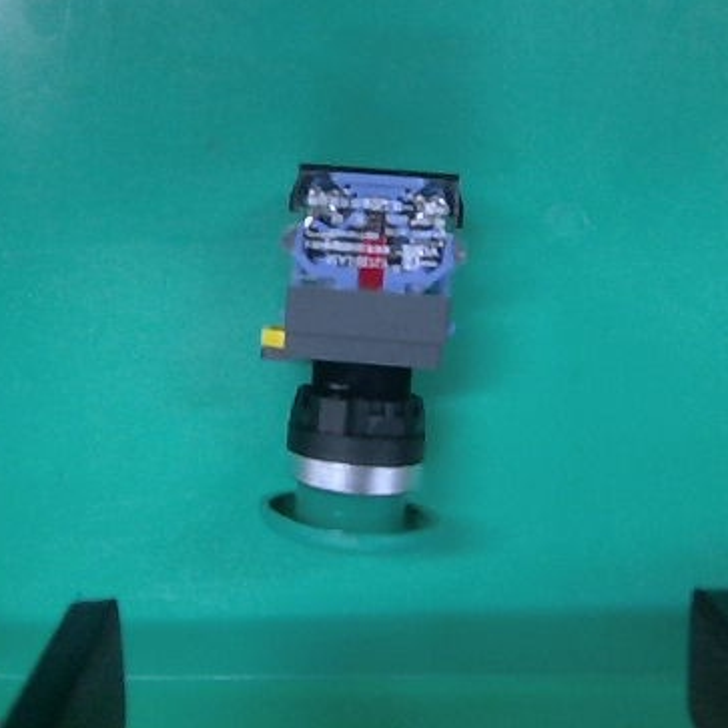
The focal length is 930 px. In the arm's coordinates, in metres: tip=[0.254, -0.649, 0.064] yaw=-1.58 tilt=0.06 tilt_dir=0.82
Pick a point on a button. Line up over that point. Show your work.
Button: at (370, 382)
Going straight down, the gripper lands at: (397, 550)
Offset right in the image ≈ -0.005 m
Offset up in the image ≈ 0.037 m
Image right, in the arm's axes = (cos(yaw), sin(yaw)) = (cos(-1.58), sin(-1.58)) = (-0.009, -1.000)
Image up, in the arm's axes = (-sin(yaw), cos(yaw)) = (1.000, -0.009)
Move = offset right · image right + offset up · image up = -0.005 · (-0.009, -1.000) + 0.037 · (1.000, -0.009) = (0.037, 0.005) m
Goal = tip + move = (0.254, -0.649) + (0.037, 0.005) = (0.291, -0.644) m
Length of the move = √(0.037² + 0.005²) = 0.037 m
Lined up before moving (within 0.02 m)? 0.037 ≥ 0.02, so no
